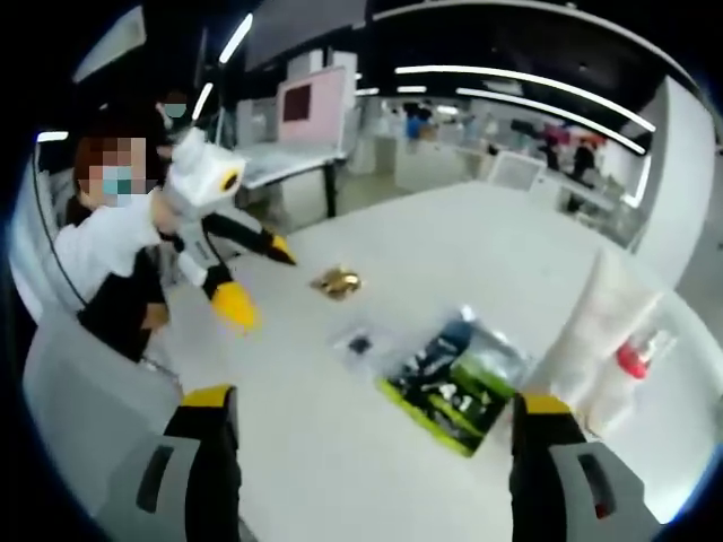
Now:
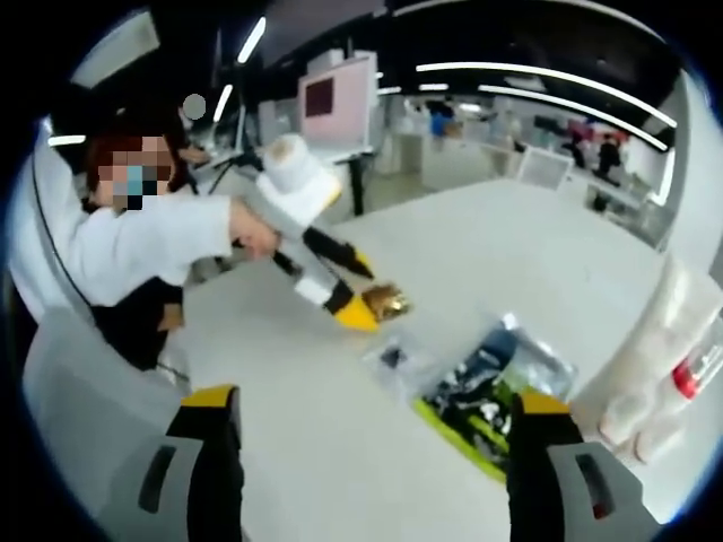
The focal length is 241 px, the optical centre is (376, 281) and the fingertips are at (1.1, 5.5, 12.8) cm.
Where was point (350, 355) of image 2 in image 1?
[320, 342]
